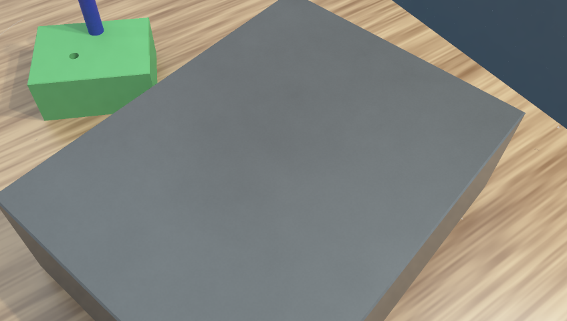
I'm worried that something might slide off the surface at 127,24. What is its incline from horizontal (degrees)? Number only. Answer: 0
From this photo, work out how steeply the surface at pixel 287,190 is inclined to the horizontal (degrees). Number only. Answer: 0
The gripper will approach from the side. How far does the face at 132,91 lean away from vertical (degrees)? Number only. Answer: 0
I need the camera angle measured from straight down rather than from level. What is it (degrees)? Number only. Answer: 38
